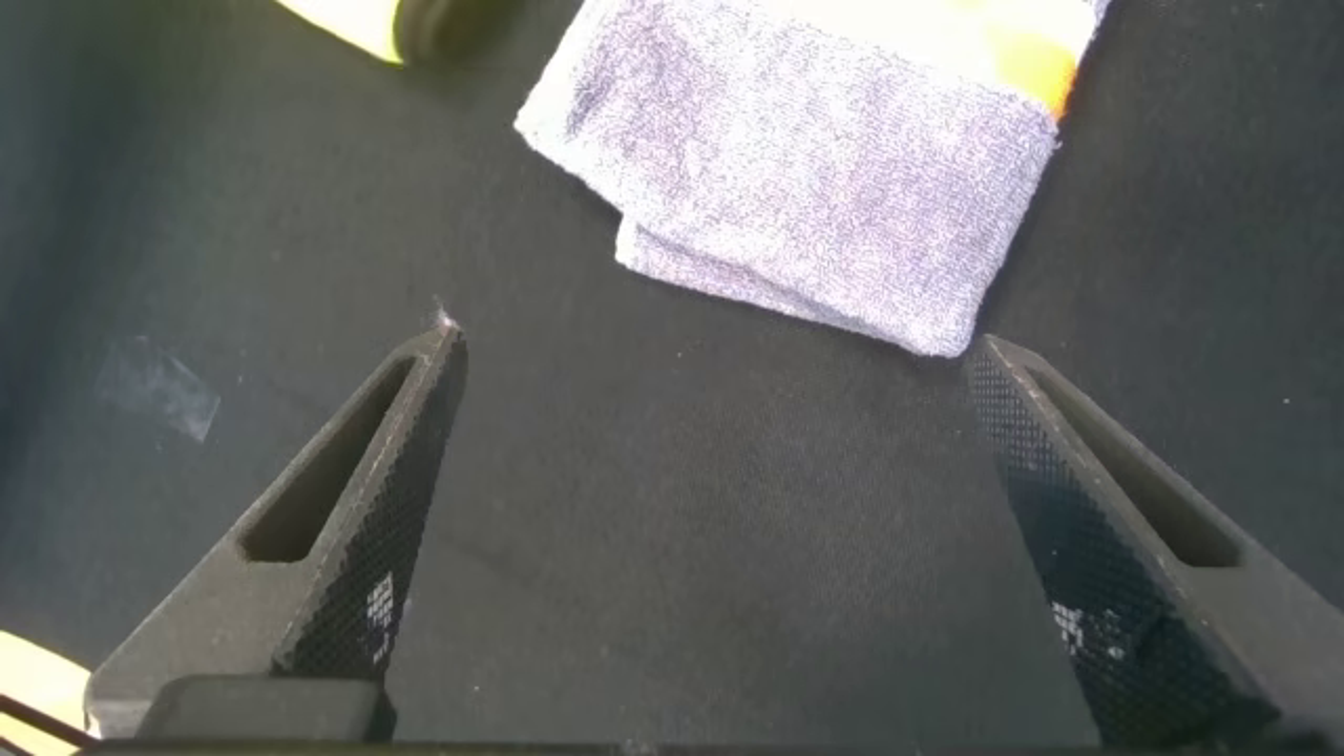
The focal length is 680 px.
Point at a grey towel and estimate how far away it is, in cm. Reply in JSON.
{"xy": [813, 169], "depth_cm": 23.3}
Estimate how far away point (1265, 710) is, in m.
0.06
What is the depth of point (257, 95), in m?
0.30
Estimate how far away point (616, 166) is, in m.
0.23
